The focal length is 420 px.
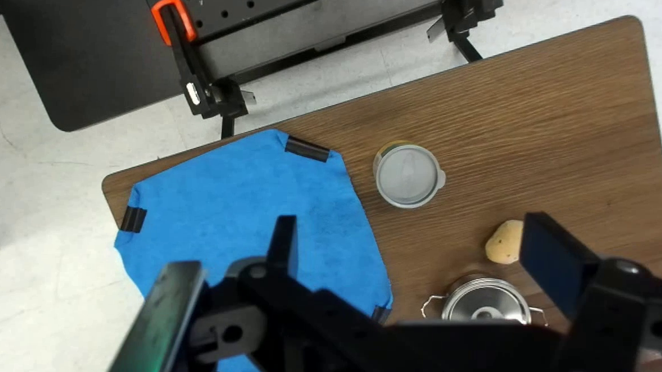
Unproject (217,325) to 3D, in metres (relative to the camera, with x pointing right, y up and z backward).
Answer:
(-0.030, -0.037, -0.111)

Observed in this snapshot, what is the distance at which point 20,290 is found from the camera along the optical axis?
1297 millimetres

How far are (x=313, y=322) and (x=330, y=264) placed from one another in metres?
0.404

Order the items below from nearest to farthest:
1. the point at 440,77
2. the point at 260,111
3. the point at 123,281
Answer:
the point at 440,77
the point at 260,111
the point at 123,281

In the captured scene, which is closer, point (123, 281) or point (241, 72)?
point (241, 72)

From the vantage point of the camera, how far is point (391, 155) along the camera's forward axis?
41.4 centimetres

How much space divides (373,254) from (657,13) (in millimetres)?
1072

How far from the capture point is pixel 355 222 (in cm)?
47.5

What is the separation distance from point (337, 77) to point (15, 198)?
3.281 feet

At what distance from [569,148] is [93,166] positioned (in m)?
1.203

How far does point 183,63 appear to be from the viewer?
35.7 cm

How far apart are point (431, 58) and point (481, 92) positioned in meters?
0.686

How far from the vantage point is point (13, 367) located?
4.445 ft

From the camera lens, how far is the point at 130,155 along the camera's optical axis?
119.0 centimetres

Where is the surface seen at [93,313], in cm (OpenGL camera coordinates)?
(-72.4, -39.1, -129.2)

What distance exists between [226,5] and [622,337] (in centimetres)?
38.2

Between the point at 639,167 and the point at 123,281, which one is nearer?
the point at 639,167

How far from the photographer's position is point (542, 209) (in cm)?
46.3

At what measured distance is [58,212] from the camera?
123.7 cm

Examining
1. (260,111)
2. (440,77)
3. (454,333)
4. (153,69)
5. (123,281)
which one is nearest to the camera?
(454,333)

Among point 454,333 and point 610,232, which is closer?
point 454,333

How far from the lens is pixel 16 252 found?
4.173 feet

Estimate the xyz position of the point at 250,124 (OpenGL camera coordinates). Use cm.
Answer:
(-22.3, 17.1, -115.6)
